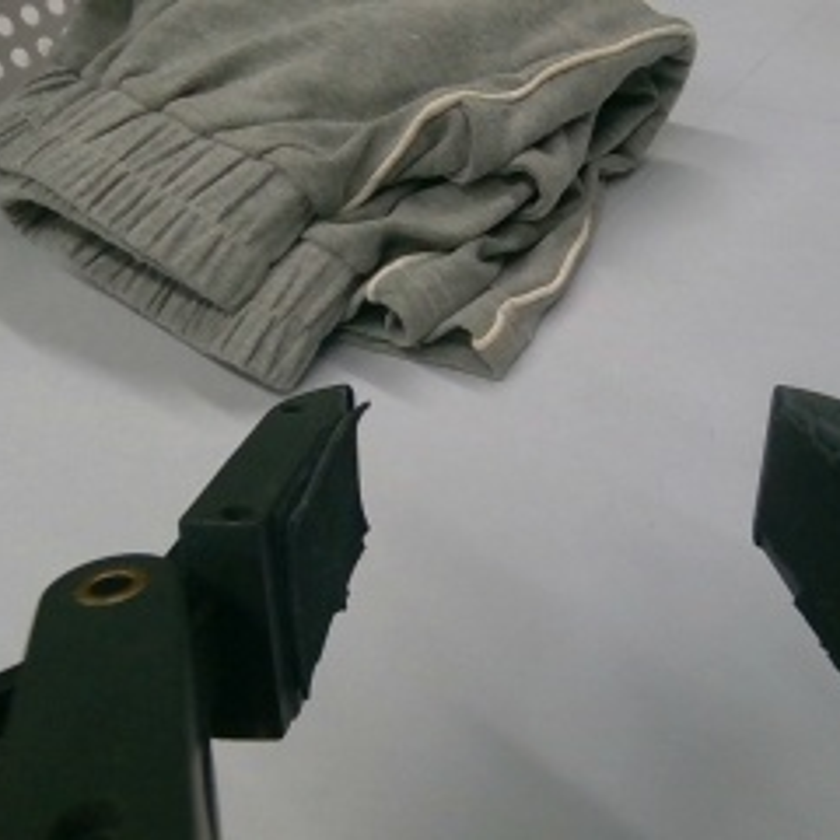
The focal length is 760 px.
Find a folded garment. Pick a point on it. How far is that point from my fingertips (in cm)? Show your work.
Where the fingertips would meet: pixel (559, 463), depth ~ 11.2 cm
Folded garment: pixel (355, 159), depth ~ 24.0 cm
Forward = object depth - fingertip depth = 24.0 - 11.2 = 12.8 cm
Right of the fingertips ~ -5.4 cm
Down from the fingertips ~ -8.9 cm
Distance = sqrt(forward**2 + right**2 + down**2) = sqrt(12.8**2 + (-5.4)**2 + (-8.9)**2) = 16.5 cm
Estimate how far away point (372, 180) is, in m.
0.24
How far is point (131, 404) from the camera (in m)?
0.23
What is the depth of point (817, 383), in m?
0.20
